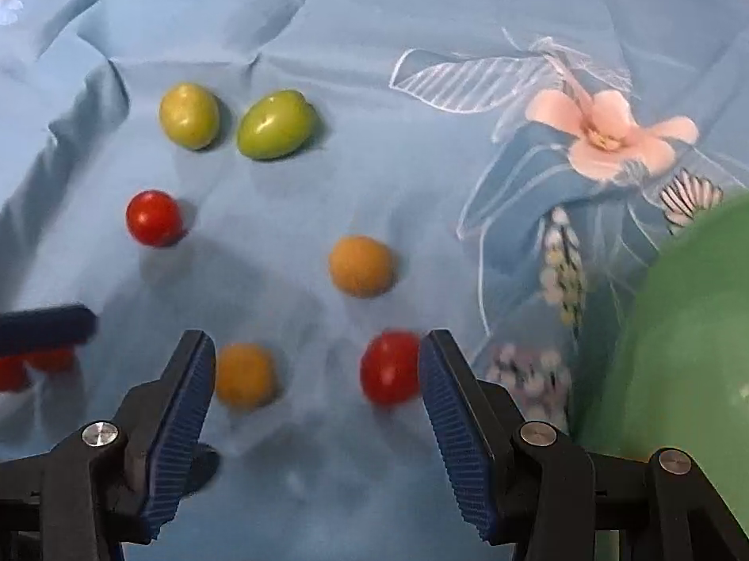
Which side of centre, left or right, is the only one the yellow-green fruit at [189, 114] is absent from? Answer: right
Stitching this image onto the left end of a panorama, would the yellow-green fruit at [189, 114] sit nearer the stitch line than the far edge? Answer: no
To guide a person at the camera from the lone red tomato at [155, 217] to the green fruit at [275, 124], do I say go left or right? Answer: right
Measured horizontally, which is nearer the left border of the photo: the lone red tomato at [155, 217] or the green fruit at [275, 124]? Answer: the lone red tomato
